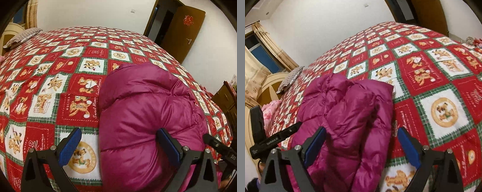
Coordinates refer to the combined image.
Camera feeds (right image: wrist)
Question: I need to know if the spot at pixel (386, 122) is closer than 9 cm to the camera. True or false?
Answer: False

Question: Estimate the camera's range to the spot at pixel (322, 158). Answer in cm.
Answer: Somewhere near 10.0 cm.

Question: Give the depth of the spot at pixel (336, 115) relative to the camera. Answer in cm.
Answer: Depth: 13.2 cm.

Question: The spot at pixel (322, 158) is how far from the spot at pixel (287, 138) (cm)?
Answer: approx 36.1 cm

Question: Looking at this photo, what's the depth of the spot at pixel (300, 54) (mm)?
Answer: Looks like 1688 mm.

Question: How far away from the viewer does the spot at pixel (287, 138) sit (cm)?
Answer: Its depth is about 29.5 cm.

